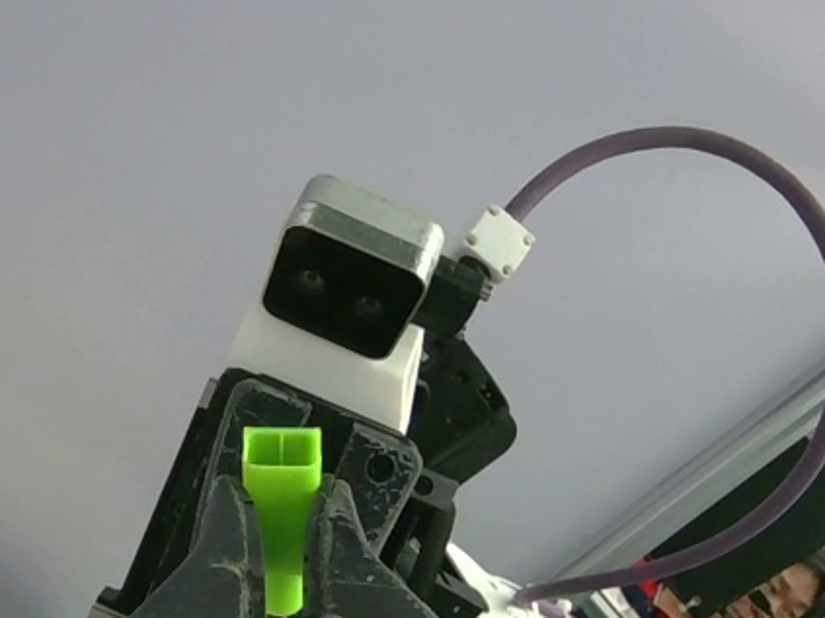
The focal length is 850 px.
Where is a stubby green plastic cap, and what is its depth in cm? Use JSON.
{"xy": [283, 449], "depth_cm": 14.4}
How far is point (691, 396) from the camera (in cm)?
76.9
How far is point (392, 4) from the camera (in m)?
0.631
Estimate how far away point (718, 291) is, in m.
0.736
